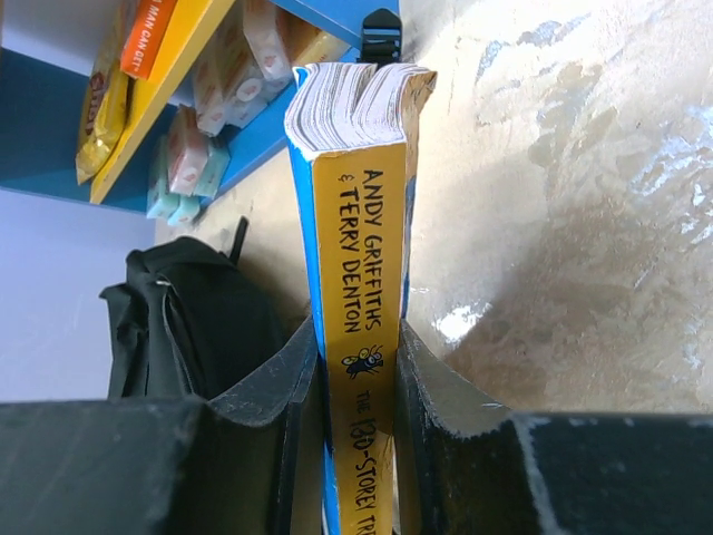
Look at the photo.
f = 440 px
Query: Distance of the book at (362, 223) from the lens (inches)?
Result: About 3.4 inches.
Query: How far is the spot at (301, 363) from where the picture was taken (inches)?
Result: About 3.9 inches.
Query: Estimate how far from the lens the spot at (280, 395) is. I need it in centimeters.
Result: About 8.2 centimeters.
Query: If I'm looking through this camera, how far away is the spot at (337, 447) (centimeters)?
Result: About 12.0 centimeters.
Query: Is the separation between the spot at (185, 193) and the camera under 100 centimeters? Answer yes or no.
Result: Yes.
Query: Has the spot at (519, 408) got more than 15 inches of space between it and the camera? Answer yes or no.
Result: No.
